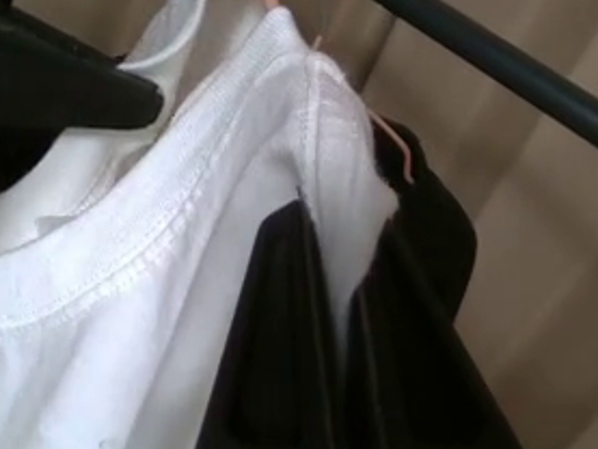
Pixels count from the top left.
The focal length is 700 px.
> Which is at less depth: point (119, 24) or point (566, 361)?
It's point (566, 361).
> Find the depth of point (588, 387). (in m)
The camera is 0.674 metres from point (588, 387).
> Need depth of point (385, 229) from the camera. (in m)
Point (385, 229) sits about 0.109 metres away.
